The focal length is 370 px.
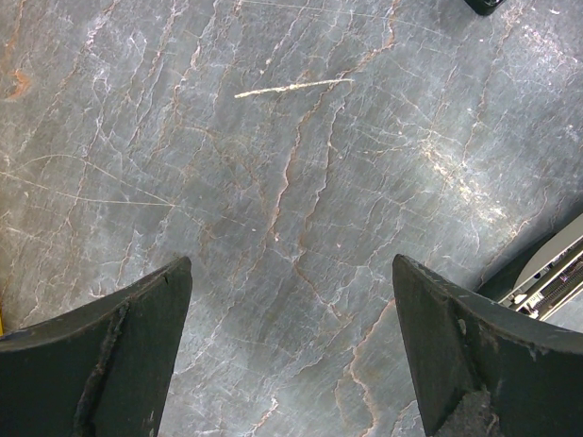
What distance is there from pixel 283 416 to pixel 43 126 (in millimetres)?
232

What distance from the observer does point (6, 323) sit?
9.26 inches

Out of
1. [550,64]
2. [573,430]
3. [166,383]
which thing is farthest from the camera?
[550,64]

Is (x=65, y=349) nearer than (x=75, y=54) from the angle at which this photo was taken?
Yes

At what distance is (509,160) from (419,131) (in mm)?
55

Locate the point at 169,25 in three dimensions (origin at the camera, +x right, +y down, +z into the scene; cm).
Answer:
(-7.2, -11.4, 21.8)

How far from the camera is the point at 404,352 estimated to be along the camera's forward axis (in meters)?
0.220

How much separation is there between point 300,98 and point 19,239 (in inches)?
7.68

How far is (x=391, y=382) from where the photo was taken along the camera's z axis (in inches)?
8.70

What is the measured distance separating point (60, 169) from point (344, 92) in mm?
178

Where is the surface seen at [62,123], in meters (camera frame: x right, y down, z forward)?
(-0.140, -0.058, 0.226)

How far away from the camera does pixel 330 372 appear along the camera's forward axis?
0.732 ft

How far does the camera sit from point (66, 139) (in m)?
0.226

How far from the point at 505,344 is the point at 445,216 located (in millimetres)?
154

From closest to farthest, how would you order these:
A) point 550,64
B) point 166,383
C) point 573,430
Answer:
point 573,430 → point 166,383 → point 550,64

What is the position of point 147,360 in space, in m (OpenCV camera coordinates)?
(-0.041, 0.040, 0.106)

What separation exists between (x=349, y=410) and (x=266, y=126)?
0.178 m

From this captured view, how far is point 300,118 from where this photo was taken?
21.6 cm

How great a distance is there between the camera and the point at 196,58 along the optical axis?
218mm

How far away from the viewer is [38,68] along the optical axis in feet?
0.738

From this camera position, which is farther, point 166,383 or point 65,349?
point 166,383

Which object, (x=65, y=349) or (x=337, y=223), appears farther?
(x=337, y=223)

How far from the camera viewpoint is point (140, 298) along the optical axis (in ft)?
0.333
